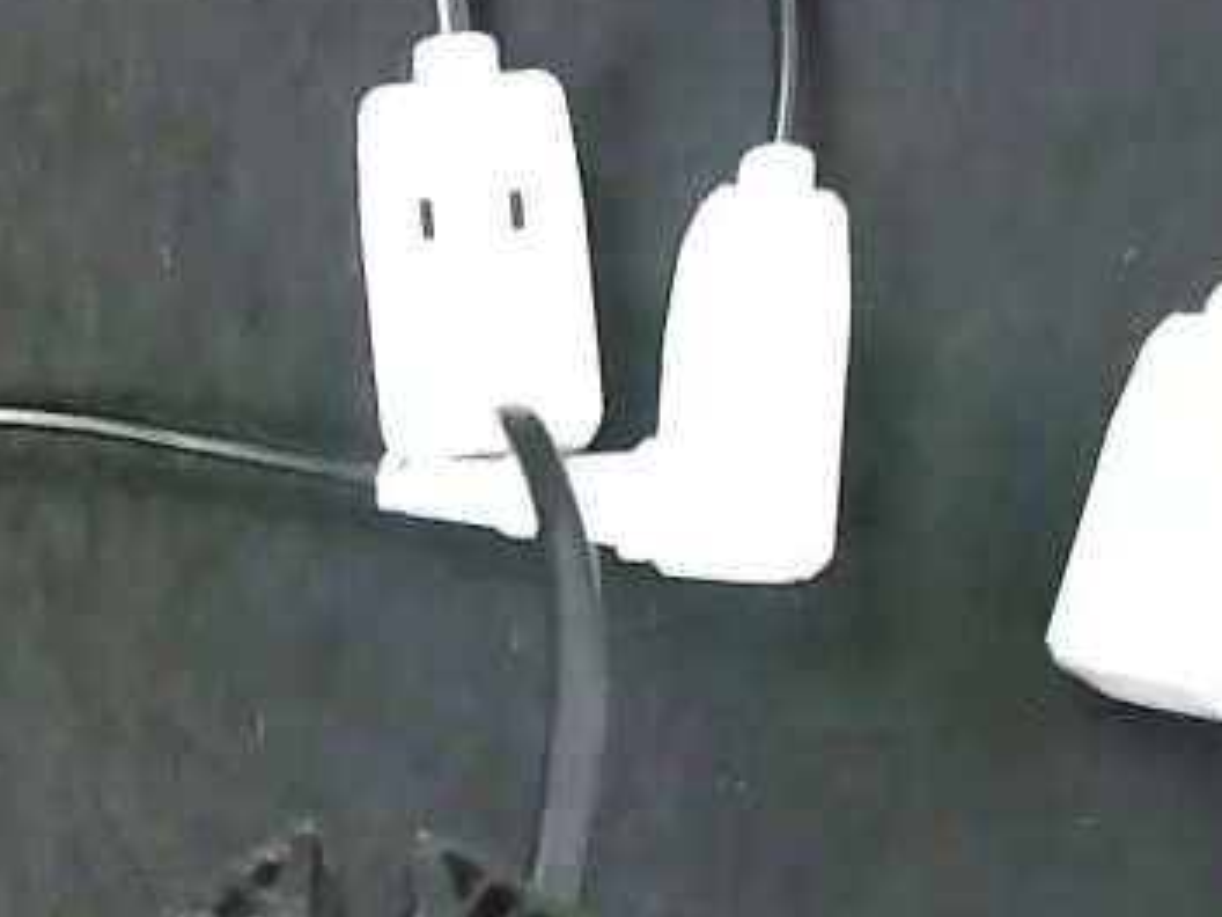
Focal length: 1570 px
The estimated length of the white plug seen at (470, 175) is 5.5 cm.
Side to side, the width of the white plug seen at (470, 175) is about 3.0 cm.
From the viewpoint of this photo, the white plug seen at (470, 175) is 20.7 cm away.
